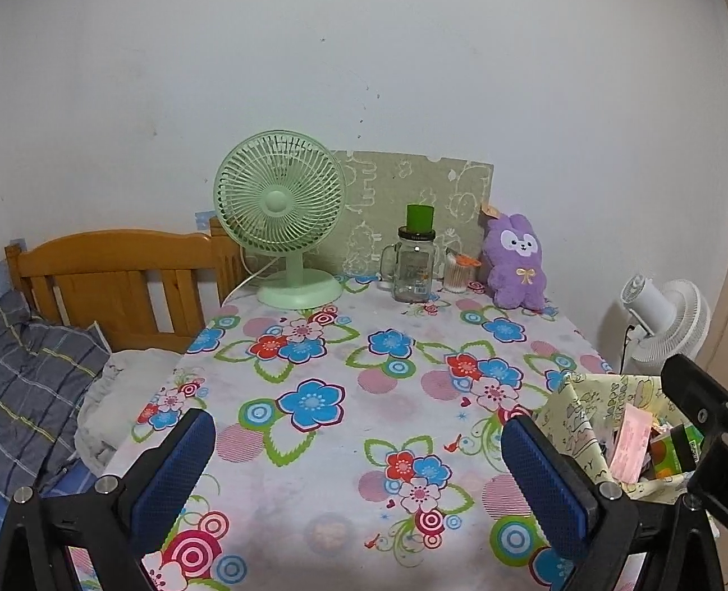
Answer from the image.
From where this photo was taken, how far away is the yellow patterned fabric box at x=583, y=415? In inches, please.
Approx. 10.0 inches
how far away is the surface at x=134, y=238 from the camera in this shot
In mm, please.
Approx. 732 millimeters
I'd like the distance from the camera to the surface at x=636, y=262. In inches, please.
Approx. 31.0 inches
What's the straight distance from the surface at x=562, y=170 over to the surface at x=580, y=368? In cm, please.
Approx. 49.3 centimeters
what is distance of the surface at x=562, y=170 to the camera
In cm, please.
Approx. 70.4 centimeters
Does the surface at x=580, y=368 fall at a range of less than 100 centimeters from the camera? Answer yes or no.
Yes
